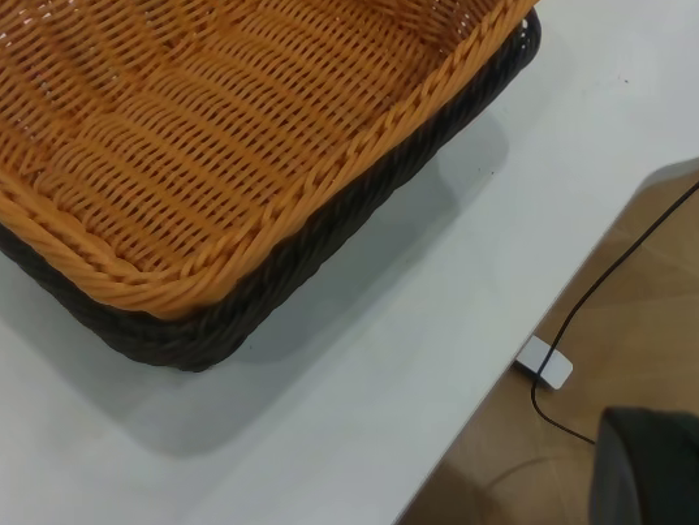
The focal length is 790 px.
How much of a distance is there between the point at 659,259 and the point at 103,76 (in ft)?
3.66

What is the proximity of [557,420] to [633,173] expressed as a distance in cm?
78.6

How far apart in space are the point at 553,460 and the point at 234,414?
2.870 ft

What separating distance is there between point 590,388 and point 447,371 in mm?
883

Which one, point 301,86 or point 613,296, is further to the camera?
point 613,296

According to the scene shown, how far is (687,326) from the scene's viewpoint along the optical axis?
1.29 metres

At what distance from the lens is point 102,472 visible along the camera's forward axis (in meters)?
0.38

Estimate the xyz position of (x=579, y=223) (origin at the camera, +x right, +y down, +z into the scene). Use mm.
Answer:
(133, -23, 463)

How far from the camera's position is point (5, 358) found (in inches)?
15.79

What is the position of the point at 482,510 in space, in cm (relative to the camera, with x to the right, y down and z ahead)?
(18.8, 35.1, 112.3)

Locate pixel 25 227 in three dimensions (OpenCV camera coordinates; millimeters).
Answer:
(-116, -12, 288)

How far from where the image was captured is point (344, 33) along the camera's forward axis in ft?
1.59

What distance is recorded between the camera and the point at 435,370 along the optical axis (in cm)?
41.1

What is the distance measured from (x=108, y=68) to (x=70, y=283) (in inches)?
7.10

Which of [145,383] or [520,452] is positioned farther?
[520,452]

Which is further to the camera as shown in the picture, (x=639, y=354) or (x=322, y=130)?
(x=639, y=354)

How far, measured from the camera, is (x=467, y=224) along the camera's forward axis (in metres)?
0.46

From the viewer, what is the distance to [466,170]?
47.5cm

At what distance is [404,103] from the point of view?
0.35 meters

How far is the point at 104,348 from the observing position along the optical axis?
404 mm

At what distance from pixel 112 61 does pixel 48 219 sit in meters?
0.17
